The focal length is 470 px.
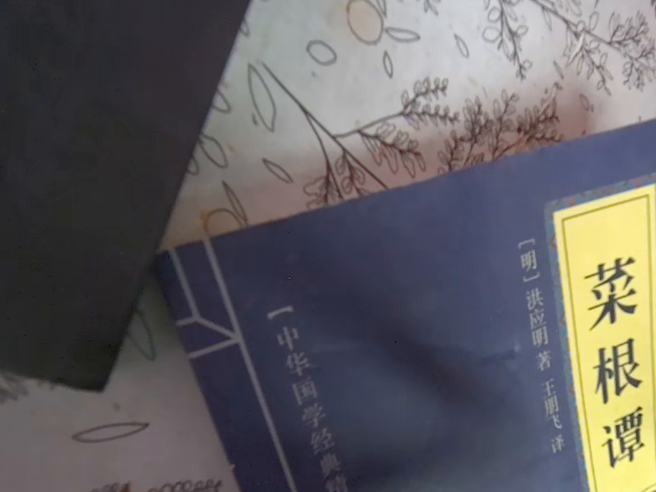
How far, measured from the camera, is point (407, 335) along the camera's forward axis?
10.2cm

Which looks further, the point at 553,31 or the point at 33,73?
the point at 553,31

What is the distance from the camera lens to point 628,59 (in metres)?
0.156

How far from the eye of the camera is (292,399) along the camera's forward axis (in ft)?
0.310

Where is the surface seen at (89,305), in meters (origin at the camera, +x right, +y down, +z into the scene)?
(-0.033, 0.009, 0.079)

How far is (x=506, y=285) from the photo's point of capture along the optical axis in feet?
0.354

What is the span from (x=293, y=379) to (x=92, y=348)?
0.108 ft

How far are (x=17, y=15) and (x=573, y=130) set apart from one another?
5.23 inches

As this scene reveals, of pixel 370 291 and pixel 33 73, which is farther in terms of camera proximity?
pixel 370 291

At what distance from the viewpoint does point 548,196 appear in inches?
4.27

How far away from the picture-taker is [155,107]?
3.27 inches

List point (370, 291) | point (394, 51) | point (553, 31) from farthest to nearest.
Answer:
point (553, 31) > point (394, 51) > point (370, 291)

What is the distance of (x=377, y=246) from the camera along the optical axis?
0.100 m

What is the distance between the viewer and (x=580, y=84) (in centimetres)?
14.6

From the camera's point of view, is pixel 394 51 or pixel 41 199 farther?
pixel 394 51

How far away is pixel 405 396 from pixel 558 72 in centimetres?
10.5

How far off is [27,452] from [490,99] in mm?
124

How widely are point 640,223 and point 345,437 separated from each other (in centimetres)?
9.2

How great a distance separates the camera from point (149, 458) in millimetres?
94

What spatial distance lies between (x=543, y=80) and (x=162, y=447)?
0.133 metres

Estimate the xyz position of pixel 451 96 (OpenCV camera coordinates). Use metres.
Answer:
(0.032, -0.035, 0.126)

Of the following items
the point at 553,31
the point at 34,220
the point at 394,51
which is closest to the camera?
the point at 34,220

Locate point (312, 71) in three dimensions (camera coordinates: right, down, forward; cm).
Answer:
(-0.2, -3.4, 11.2)
